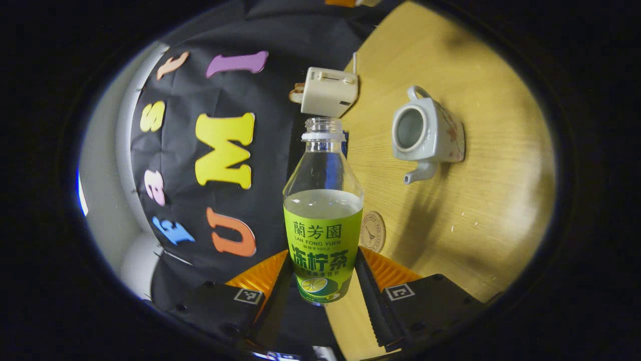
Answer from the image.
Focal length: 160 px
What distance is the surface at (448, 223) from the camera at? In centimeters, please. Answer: 12.4 centimeters.
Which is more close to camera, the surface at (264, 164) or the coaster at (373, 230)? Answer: The coaster at (373, 230).
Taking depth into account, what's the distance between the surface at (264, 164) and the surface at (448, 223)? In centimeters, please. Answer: 59.0 centimeters.
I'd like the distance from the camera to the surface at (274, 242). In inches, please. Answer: 26.8 inches.
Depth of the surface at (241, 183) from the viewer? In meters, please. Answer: 0.589 meters.
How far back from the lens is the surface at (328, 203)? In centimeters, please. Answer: 9.6 centimeters.
